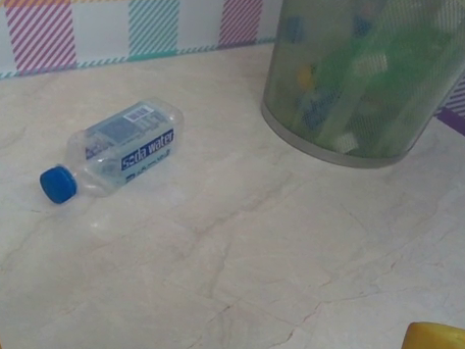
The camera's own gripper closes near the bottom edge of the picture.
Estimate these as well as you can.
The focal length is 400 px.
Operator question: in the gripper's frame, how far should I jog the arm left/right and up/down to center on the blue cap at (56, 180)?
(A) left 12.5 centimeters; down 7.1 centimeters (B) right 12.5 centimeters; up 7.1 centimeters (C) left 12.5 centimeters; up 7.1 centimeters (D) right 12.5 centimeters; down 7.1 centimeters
(A) left 12.5 centimeters; down 7.1 centimeters
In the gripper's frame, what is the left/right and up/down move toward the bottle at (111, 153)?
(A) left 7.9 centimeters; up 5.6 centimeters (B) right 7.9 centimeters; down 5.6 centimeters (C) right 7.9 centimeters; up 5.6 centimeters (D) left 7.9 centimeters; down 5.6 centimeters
(D) left 7.9 centimeters; down 5.6 centimeters
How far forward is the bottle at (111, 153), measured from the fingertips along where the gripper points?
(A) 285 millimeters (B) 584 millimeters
(A) 285 millimeters
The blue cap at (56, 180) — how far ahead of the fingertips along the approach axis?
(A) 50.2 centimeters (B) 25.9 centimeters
(B) 25.9 centimeters
